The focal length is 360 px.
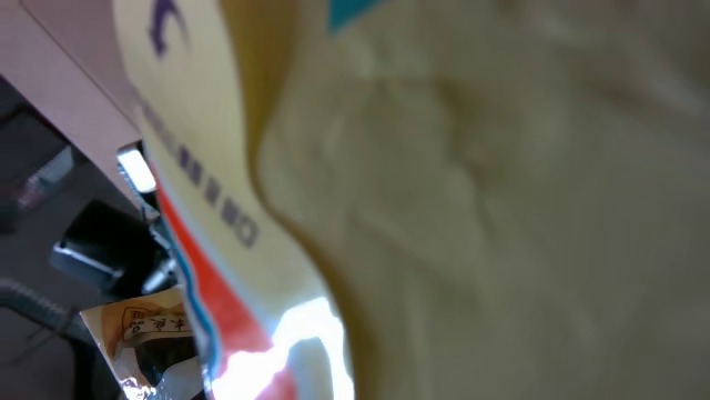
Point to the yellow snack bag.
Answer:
(500, 200)

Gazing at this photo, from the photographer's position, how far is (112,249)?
1.073 feet
